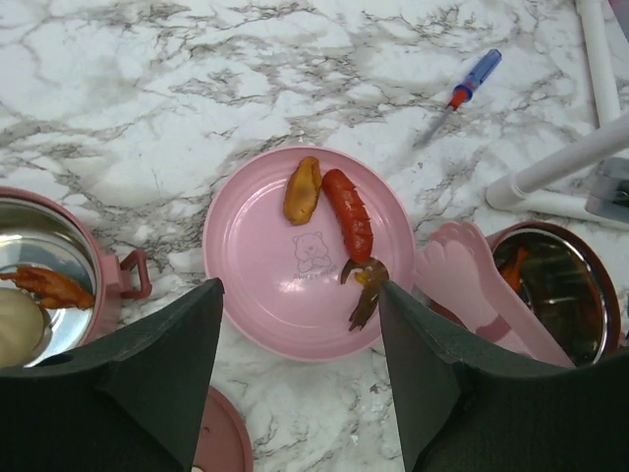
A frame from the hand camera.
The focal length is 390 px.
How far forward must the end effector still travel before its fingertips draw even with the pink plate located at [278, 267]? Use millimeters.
131 millimeters.
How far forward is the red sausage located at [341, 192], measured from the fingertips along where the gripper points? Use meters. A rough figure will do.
The red sausage located at [341, 192]: 0.19 meters.
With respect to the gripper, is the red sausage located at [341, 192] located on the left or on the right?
right
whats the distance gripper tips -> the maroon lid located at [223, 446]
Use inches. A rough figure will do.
It's 9 inches.
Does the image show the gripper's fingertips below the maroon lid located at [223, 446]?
No.
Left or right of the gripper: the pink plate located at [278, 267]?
That's left.
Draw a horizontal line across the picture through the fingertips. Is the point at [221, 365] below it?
Yes.
